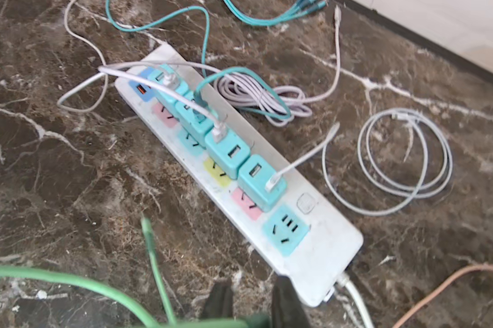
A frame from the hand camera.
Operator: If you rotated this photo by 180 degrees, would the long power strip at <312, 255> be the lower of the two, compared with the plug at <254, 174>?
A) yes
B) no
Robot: B
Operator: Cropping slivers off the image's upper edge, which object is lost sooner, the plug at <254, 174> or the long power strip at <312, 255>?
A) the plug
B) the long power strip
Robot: A
